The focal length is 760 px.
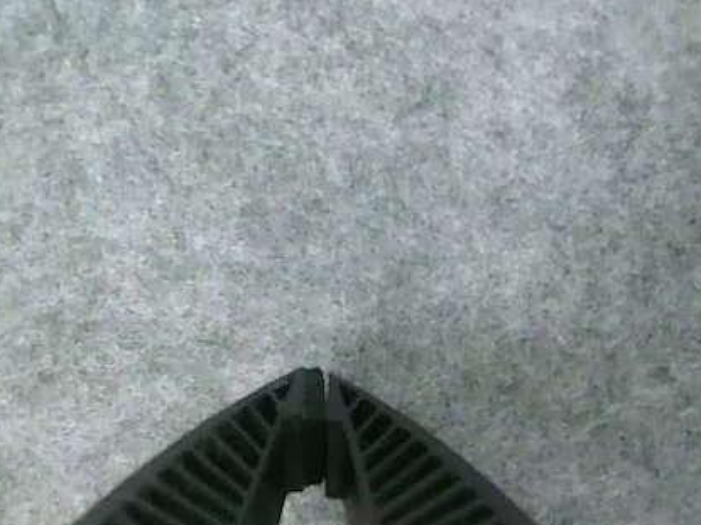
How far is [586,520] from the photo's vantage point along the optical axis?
0.133 meters

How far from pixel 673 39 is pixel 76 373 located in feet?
0.415

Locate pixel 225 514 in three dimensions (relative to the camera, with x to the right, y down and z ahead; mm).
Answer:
(-16, 32, 97)

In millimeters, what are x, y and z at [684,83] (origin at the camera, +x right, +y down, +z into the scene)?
(62, -33, 141)

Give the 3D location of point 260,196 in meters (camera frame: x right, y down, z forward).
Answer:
(-0.017, -0.012, 0.143)

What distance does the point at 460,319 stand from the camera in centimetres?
13.8

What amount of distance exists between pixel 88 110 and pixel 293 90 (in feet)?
0.128

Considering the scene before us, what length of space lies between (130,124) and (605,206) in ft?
0.295

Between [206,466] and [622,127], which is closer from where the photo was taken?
[206,466]

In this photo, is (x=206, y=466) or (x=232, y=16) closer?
(x=206, y=466)

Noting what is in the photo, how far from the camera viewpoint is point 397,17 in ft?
0.476

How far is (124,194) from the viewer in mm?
144

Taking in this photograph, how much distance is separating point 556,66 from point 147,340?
91 mm

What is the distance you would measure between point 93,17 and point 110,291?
0.053 metres

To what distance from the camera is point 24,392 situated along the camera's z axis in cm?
14.1

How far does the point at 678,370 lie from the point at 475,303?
38 millimetres

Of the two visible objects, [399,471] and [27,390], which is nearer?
[399,471]

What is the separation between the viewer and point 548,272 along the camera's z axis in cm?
13.8

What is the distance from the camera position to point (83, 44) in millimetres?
148

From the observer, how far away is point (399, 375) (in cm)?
13.7

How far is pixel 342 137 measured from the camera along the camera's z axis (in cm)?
14.3
